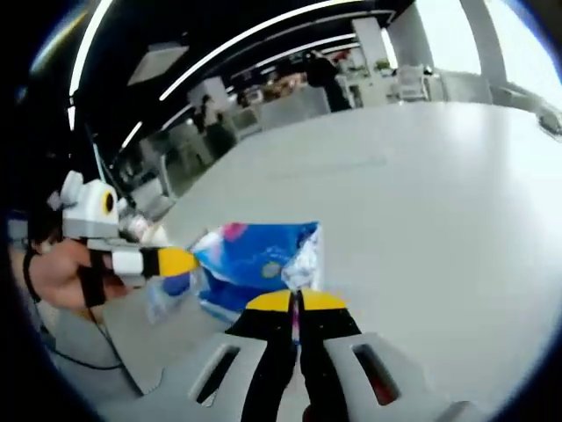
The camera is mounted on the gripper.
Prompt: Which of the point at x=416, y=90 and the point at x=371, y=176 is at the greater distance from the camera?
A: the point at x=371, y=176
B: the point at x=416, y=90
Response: B

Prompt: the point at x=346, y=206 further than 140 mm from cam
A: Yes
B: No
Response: A

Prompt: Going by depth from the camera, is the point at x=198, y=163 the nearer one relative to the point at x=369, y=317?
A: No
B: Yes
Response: A

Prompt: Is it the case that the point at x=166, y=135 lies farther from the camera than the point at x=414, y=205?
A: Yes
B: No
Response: A

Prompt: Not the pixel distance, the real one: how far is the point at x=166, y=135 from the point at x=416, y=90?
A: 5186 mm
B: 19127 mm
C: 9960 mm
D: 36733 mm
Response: A

